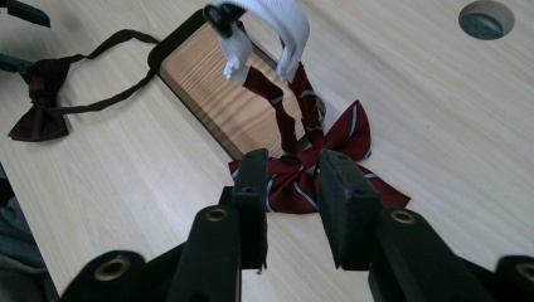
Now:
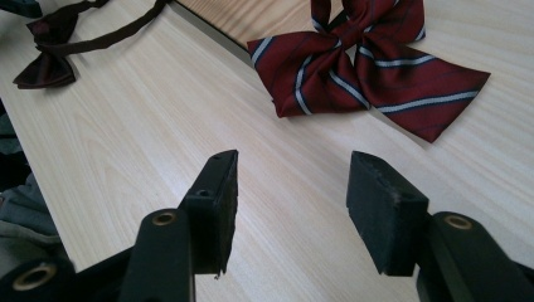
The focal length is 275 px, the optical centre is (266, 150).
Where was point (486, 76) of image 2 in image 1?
[408, 200]
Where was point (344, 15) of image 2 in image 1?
[307, 140]
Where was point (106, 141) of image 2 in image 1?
[99, 202]
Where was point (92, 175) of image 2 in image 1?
[86, 233]
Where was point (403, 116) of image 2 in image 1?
hidden
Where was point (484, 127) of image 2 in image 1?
hidden
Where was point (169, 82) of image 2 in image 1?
[158, 154]
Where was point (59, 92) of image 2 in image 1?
[52, 144]
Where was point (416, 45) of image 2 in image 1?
[363, 162]
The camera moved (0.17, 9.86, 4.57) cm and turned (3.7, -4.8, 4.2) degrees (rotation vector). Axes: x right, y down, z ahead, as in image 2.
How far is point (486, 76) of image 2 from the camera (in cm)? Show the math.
In image 1: (408, 200)
Lens distortion: small
Corrected for the turn = (408, 200) rotated by (-3.7, 4.8, -4.2) degrees = (445, 209)
Shift in y = 209 − 76 = 133 px
Pixels from centre = 209 − 150 = 59 px
Depth = (focal length × move down − pixels from centre × move ahead) / shift = (275 × 9.86 − 59 × 4.57) / 133 = (2711.5 − 269.63) / 133 = 2441.87 / 133 = 18.4 cm
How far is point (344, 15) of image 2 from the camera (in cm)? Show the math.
In image 1: (307, 140)
Lens distortion: small
Corrected for the turn = (307, 140) rotated by (-3.7, 4.8, -4.2) degrees = (331, 154)
Shift in y = 154 − 15 = 139 px
Pixels from centre = 154 − 150 = 4 px
Depth = (focal length × move down − pixels from centre × move ahead) / shift = (275 × 9.86 − 4 × 4.57) / 139 = (2711.5 − 18.28) / 139 = 2693.22 / 139 = 19.4 cm
